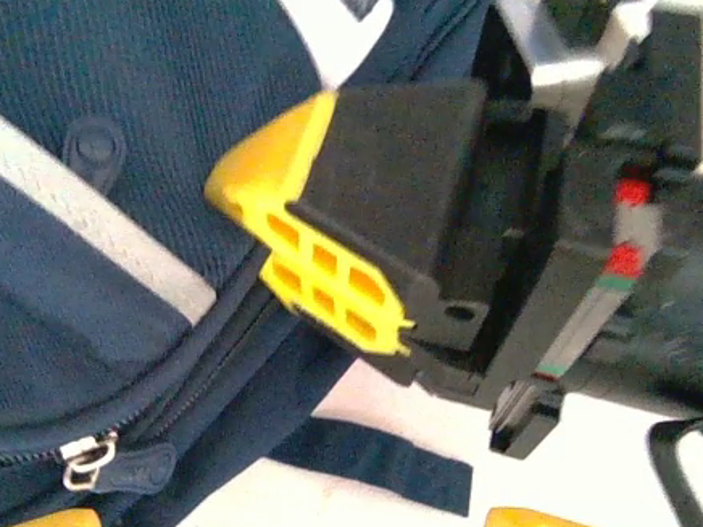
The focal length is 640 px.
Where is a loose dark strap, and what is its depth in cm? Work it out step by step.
Pixel: (371, 463)
Endpoints: (369, 484), (384, 433)
Span in the image = √((384 − 369)² + (484 − 433)²) = 53 px
Actual span ≈ 2.3 cm
Distance from the camera = focal length × actual span / span in the image = 640 × 2.3 / 53 = 27.8 cm
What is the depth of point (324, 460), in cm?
26.6
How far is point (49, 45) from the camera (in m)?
0.138
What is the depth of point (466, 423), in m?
0.316
